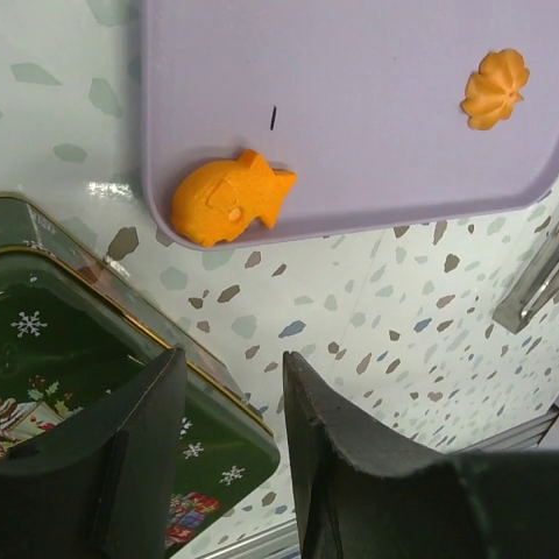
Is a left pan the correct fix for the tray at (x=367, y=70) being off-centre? no
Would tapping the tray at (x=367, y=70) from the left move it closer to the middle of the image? no
